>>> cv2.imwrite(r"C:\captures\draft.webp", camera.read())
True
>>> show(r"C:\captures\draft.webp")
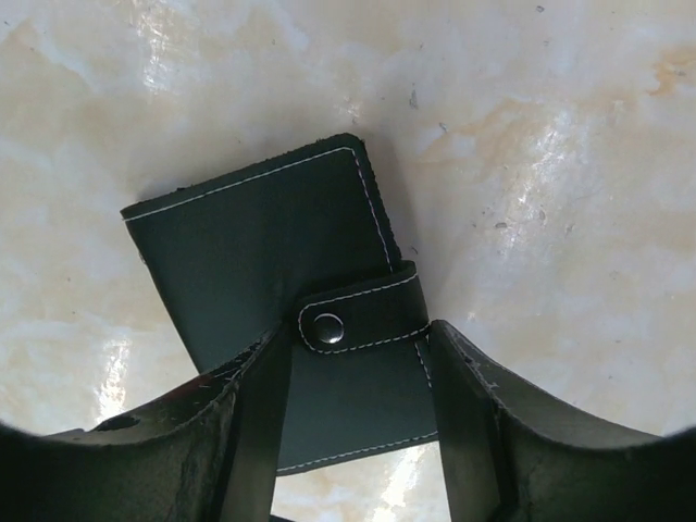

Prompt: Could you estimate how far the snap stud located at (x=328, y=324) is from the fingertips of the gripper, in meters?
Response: 0.014 meters

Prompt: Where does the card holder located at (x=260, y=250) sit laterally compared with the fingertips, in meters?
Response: Left by 0.029 meters

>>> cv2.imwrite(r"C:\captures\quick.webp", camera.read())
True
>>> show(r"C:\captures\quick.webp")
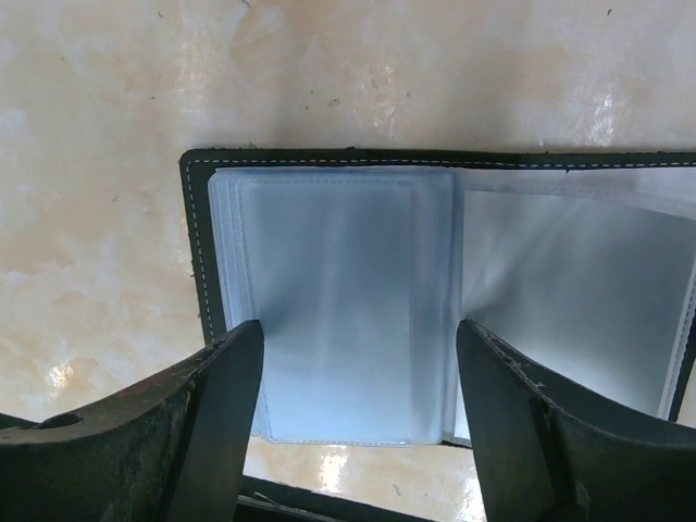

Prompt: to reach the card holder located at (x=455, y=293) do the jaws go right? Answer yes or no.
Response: Yes

